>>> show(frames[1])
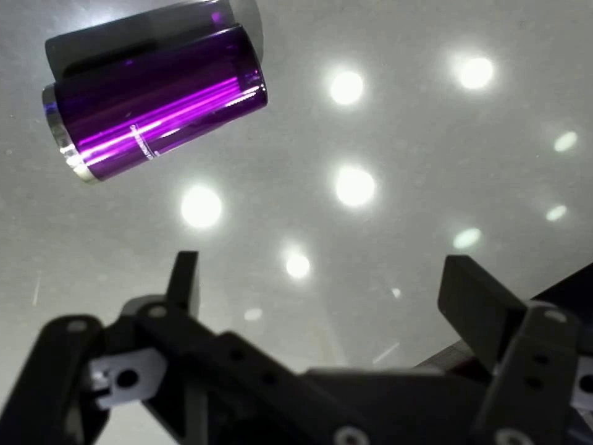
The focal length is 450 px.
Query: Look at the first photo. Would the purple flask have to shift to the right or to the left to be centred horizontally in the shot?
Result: right
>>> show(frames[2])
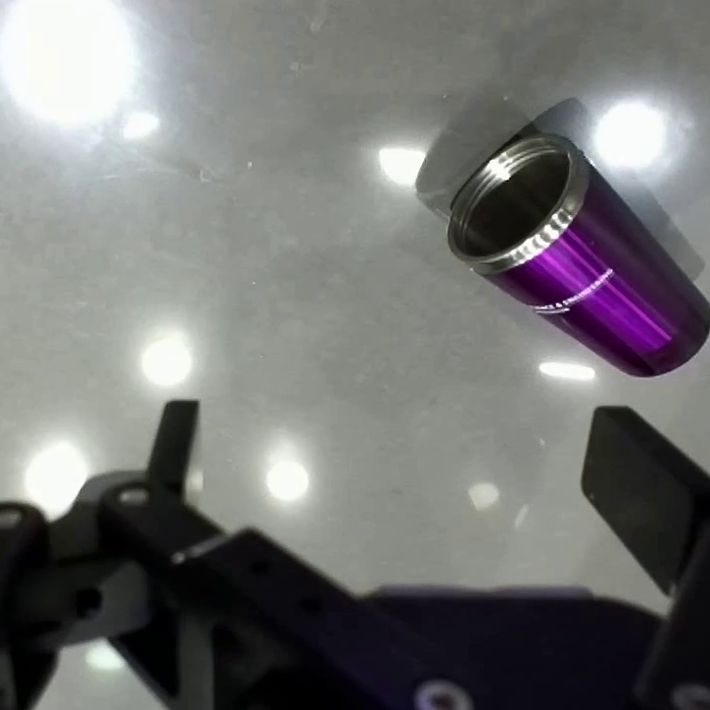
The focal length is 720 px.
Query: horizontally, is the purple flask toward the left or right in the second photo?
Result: right
